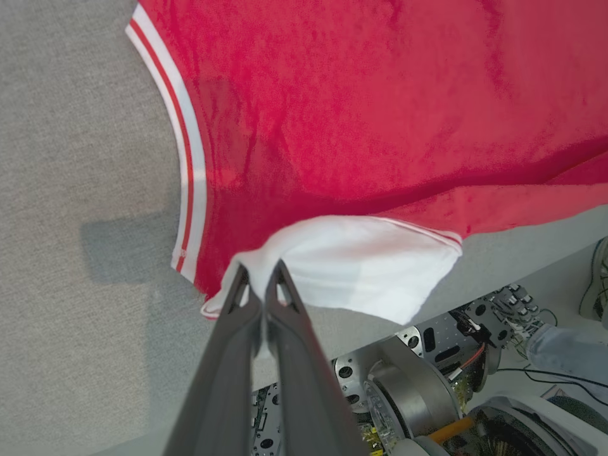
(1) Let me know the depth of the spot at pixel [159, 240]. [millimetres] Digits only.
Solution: 207
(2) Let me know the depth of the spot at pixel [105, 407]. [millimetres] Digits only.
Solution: 240
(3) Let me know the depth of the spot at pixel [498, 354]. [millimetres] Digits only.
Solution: 712
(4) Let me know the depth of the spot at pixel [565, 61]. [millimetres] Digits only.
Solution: 266
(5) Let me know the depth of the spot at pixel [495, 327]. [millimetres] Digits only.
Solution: 654
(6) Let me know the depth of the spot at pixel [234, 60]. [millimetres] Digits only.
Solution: 189
